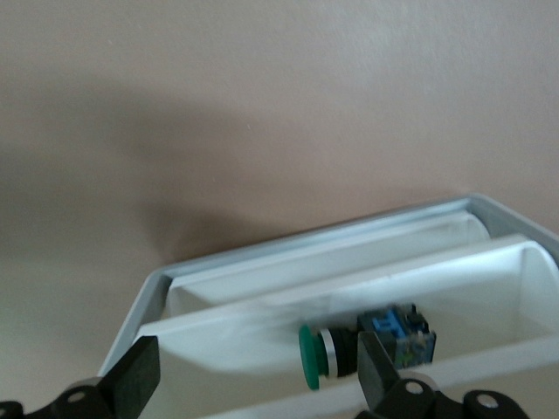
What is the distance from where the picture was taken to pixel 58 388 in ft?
1.192

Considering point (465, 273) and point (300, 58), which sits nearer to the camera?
point (465, 273)

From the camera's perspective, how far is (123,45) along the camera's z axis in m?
0.224

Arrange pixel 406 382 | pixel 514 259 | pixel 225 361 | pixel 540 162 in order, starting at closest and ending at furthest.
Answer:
1. pixel 406 382
2. pixel 514 259
3. pixel 225 361
4. pixel 540 162

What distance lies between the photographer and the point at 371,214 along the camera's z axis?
28.8 cm

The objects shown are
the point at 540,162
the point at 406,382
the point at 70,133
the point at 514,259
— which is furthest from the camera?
the point at 540,162

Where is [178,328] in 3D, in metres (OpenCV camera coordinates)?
(-0.065, 0.072, 0.210)

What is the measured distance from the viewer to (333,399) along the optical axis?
16.0cm

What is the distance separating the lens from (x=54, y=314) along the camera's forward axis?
319 mm

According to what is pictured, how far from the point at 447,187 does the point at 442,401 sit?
8.47 inches

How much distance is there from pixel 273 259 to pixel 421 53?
186 mm

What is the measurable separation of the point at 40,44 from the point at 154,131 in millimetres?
86

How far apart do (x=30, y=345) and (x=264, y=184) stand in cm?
28.9

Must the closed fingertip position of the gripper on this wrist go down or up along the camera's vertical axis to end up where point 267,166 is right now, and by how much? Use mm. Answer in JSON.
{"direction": "up", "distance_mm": 99}

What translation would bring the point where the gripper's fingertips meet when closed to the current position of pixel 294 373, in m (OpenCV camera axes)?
(0.019, 0.046, 0.065)

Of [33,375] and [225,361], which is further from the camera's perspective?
[33,375]

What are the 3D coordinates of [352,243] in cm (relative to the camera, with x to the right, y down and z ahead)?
(5.5, 2.4, 26.3)

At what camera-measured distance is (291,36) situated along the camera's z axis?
0.227 meters

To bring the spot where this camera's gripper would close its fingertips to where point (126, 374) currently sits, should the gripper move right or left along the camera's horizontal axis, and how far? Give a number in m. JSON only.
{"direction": "left", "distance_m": 0.045}

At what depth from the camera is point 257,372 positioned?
0.229 meters

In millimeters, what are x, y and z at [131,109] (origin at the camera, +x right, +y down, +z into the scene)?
(-108, -75, 242)

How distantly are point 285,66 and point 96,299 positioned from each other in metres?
0.265

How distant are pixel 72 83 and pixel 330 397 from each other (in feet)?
0.836

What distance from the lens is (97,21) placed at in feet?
0.713

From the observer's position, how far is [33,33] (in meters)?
0.218

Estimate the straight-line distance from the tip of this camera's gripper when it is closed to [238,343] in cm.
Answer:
5.9
